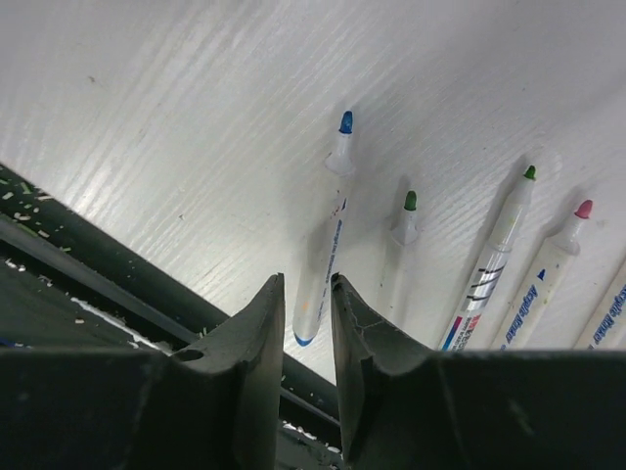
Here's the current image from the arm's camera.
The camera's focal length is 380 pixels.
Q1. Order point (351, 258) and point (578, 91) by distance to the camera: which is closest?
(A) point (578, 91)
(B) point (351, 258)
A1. (A) point (578, 91)

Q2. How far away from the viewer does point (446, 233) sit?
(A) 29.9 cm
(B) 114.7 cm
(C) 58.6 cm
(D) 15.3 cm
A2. (D) 15.3 cm

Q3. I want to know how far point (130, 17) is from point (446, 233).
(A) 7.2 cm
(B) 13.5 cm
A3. (B) 13.5 cm

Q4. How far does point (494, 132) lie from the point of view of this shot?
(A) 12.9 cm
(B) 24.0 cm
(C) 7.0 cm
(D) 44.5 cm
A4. (A) 12.9 cm

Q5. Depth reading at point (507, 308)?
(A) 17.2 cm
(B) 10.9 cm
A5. (A) 17.2 cm

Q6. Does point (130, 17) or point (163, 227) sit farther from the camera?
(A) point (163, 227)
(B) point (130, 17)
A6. (A) point (163, 227)

